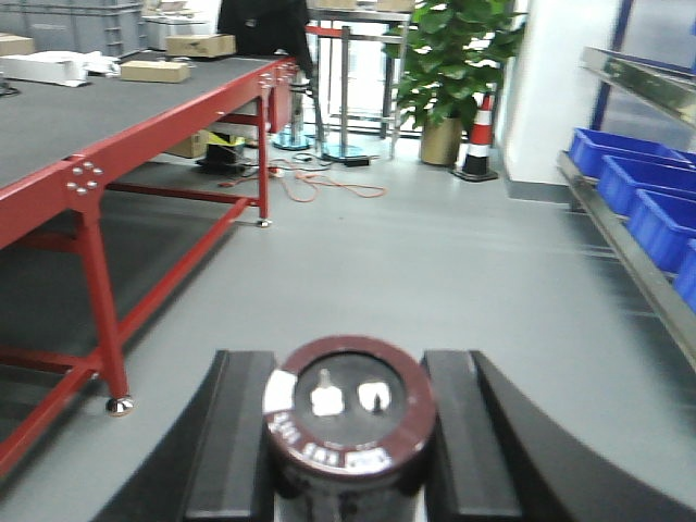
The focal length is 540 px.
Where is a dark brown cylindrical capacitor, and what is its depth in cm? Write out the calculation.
Location: (348, 408)
Opposite edges: (263, 428), (435, 428)
Size in pixels = 435 - 263 = 172 px
True size ≈ 2.8 cm
Distance = focal length · true size / size in pixels = 540 · 2.8 / 172 = 8.8 cm
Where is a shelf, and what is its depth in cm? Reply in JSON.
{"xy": [636, 268], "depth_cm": 179.3}
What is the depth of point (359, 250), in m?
2.459
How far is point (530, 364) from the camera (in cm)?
180.5
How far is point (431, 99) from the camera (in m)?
3.405
